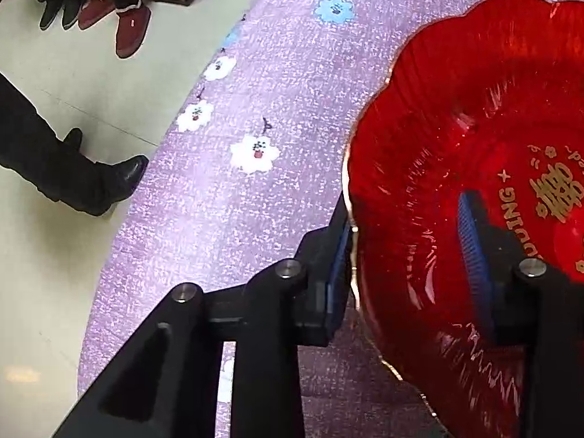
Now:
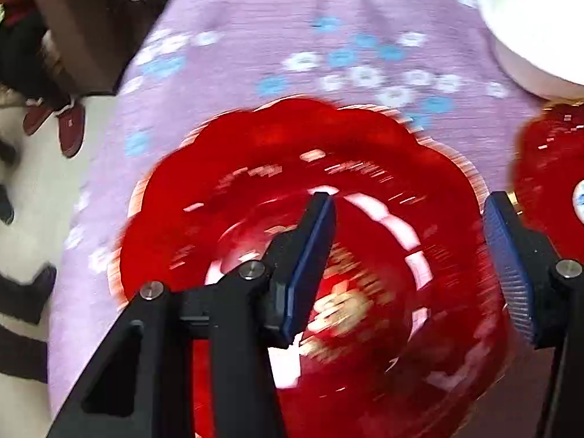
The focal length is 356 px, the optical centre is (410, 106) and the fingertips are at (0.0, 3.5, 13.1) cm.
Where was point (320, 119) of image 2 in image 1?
out of view
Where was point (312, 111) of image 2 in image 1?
out of view
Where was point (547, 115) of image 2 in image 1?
out of view
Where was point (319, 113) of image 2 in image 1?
out of view
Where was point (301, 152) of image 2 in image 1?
[582, 68]
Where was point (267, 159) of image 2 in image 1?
[546, 62]
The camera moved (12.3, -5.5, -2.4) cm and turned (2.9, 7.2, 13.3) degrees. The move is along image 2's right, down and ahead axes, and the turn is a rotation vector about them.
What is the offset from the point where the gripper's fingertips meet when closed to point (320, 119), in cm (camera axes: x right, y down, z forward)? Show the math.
In image 1: out of view, so can't triangulate
Depth by eye: about 20.0 cm
Right of the camera = (x - centre x) * depth / focal length = (320 - 410) * 20.0 / 356 = -5.1 cm
Down from the camera = (y - centre y) * depth / focal length = (119 - 106) * 20.0 / 356 = 0.7 cm
From the fingertips = (right, down, depth) - fingertips = (-5.1, 0.7, 20.0) - (0.0, 3.5, 13.1) = (-5.1, -2.8, 6.9) cm
Would closing now pinch that exact spot? no
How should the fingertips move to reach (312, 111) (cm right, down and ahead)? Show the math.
In image 1: out of view, so can't triangulate
Depth by eye: about 19.9 cm
Right of the camera = (x - centre x) * depth / focal length = (312 - 410) * 19.9 / 356 = -5.5 cm
Down from the camera = (y - centre y) * depth / focal length = (111 - 106) * 19.9 / 356 = 0.3 cm
From the fingertips = (right, down, depth) - fingertips = (-5.5, 0.3, 19.9) - (0.0, 3.5, 13.1) = (-5.5, -3.2, 6.8) cm
Would closing now pinch that exact spot? no
